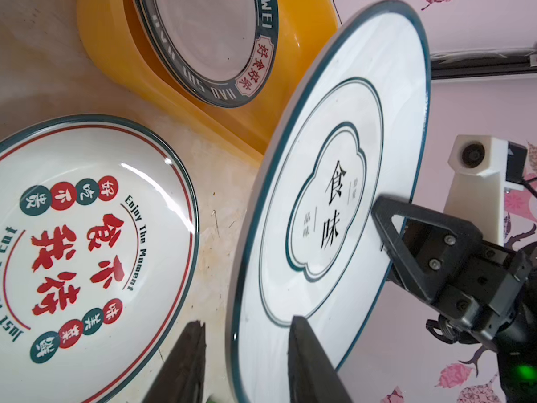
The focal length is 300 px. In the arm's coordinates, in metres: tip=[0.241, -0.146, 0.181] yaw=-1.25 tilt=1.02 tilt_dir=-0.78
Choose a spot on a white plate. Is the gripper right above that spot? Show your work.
White plate: at (48, 266)
Going straight down, the gripper lands at: (22, 244)
Offset right in the picture ≈ 0.014 m
Offset up in the picture ≈ -0.018 m
Picture right, in the arm's axes = (cos(yaw), sin(yaw)) = (cos(-1.25), sin(-1.25)) = (0.315, -0.949)
Picture up, in the arm's axes = (-sin(yaw), cos(yaw)) = (0.949, 0.315)
Move = offset right × picture right + offset up × picture up = 0.014 × (0.315, -0.949) + (-0.018) × (0.949, 0.315) = (-0.013, -0.019) m
Goal = tip + move = (0.241, -0.146) + (-0.013, -0.019) = (0.228, -0.165) m
Distance to move = √((-0.013)² + (-0.019)²) = 0.023 m
Lined up (within 0.02 m)? 0.023 ≥ 0.02, so no
